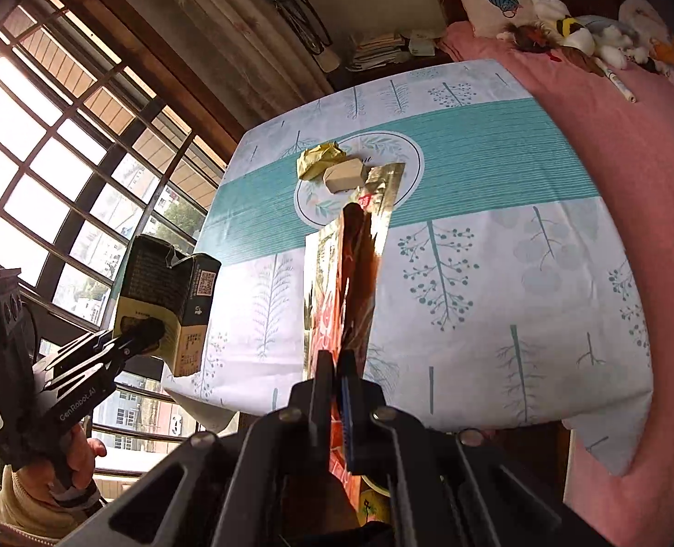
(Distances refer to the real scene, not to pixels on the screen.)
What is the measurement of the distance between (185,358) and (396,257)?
23.0 cm

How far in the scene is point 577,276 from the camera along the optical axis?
201 millimetres

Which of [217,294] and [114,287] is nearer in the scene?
[217,294]

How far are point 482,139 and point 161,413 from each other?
93.4 cm

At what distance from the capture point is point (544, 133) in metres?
0.28

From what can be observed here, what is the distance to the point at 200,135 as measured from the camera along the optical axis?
82.3cm

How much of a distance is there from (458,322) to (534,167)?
22.6cm

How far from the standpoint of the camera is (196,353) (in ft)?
0.58

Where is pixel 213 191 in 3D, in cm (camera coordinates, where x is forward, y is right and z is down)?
(89.7, -43.4, -29.4)

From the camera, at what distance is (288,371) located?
29.6cm

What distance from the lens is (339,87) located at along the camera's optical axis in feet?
3.39

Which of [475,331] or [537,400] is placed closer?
[537,400]

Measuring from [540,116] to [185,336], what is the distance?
1.712 ft

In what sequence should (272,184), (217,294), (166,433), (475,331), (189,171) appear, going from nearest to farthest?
(475,331), (217,294), (272,184), (166,433), (189,171)

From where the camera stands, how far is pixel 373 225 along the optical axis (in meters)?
0.12

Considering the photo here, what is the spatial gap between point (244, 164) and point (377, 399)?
61.3 centimetres

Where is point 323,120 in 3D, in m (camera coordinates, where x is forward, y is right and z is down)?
(0.521, -0.026, -0.316)

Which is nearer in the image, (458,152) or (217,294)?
(458,152)

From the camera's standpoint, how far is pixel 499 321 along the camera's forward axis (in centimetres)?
22.4

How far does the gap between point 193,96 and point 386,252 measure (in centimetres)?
83.9

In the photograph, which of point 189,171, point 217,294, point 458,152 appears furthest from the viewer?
point 189,171

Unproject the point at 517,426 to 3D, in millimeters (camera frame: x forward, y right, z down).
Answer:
(176, 154, 128)

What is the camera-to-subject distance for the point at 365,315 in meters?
0.12
